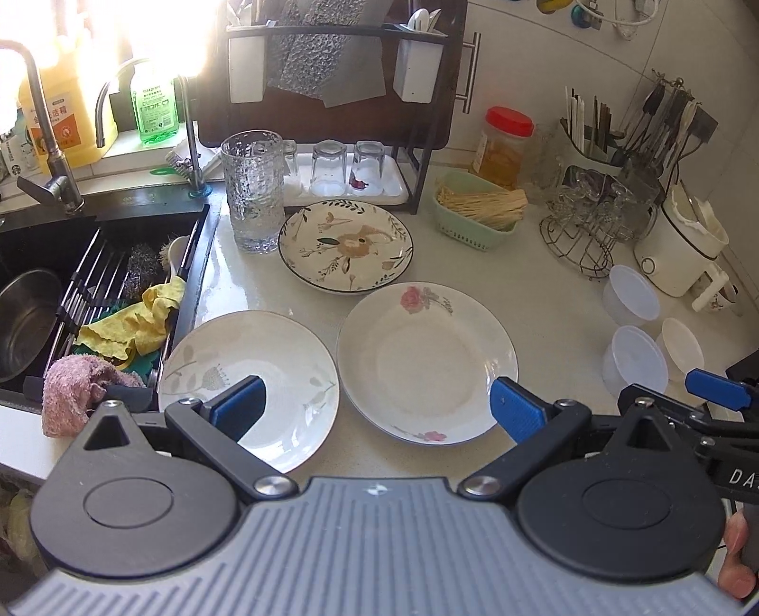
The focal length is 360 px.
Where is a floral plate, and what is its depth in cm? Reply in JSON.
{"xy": [338, 244], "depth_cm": 49.7}
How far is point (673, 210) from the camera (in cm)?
49.4
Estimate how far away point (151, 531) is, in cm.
4.0
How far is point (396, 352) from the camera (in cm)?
40.1
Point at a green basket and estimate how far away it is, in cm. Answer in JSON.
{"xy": [459, 227], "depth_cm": 51.0}
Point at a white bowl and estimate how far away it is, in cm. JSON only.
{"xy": [631, 311], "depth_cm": 45.2}
